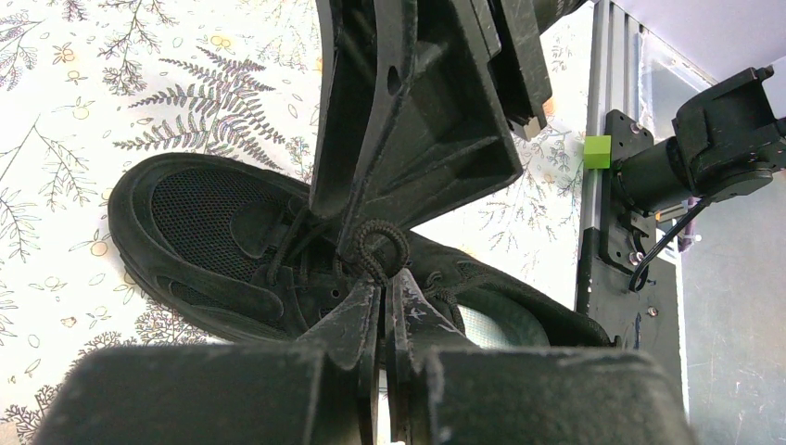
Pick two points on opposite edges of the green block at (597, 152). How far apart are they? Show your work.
Actual size ~ 3.6 cm
Endpoints: (597, 135), (597, 169)
Apparent size = 169 - 135 = 34 px
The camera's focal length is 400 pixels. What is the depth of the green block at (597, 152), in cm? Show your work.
Depth = focal length * actual size / apparent size = 400 * 3.6 / 34 = 42.4 cm
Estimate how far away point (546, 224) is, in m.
0.376
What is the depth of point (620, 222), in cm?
40.4
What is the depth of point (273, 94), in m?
0.303
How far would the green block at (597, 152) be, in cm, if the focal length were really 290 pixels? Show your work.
Depth = focal length * actual size / apparent size = 290 * 3.6 / 34 = 30.7 cm
